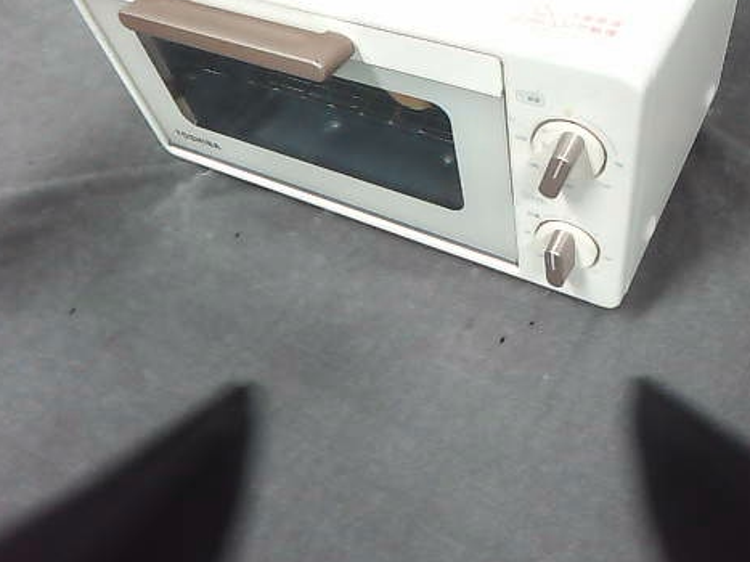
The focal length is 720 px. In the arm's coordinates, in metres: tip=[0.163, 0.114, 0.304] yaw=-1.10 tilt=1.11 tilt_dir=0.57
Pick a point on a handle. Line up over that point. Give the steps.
Handle: at (310, 55)
Spot straight below the gripper: below the image
Offset right in the image ≈ -0.079 m
Offset up in the image ≈ 0.233 m
Image right, in the arm's axes = (cos(yaw), sin(yaw)) = (cos(-1.10), sin(-1.10)) = (0.454, -0.891)
Image up, in the arm's axes = (-sin(yaw), cos(yaw)) = (0.891, 0.454)
Move = offset right × image right + offset up × image up = -0.079 × (0.454, -0.891) + 0.233 × (0.891, 0.454) = (0.172, 0.176) m
Goal = tip + move = (0.163, 0.114) + (0.172, 0.176) = (0.335, 0.290) m
Distance to move = √(0.172² + 0.176²) = 0.246 m
Already lined up (within 0.02 m)? 0.246 ≥ 0.02, so no
